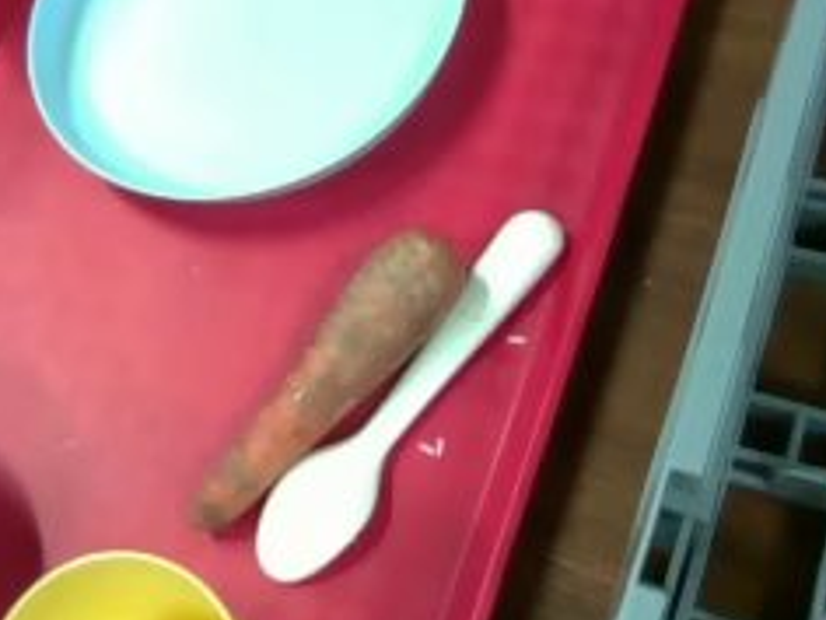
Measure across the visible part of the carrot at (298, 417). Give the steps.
Real span ≈ 12.4 cm
Edge pixels: (207, 527), (442, 244)
Span in pixels = √((442 − 207)² + (527 − 244)²) = 368 px
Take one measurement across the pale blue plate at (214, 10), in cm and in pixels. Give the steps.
Real span ≈ 18.2 cm
Edge pixels: (36, 10), (460, 10)
Span in pixels = 460 − 36 = 424 px
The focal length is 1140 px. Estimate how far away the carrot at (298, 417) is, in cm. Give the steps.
Distance from the camera = focal length × real span ÷ span in pixels = 1140 × 12.4 ÷ 368 = 38.4 cm
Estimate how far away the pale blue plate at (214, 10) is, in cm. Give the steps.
Distance from the camera = focal length × real span ÷ span in pixels = 1140 × 18.2 ÷ 424 = 48.9 cm
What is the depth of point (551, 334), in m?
0.39
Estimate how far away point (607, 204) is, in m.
0.39
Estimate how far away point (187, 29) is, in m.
0.48
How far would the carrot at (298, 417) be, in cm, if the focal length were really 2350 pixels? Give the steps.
Distance from the camera = focal length × real span ÷ span in pixels = 2350 × 12.4 ÷ 368 = 79.2 cm
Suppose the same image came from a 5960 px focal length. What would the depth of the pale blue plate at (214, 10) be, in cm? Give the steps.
Distance from the camera = focal length × real span ÷ span in pixels = 5960 × 18.2 ÷ 424 = 255.8 cm
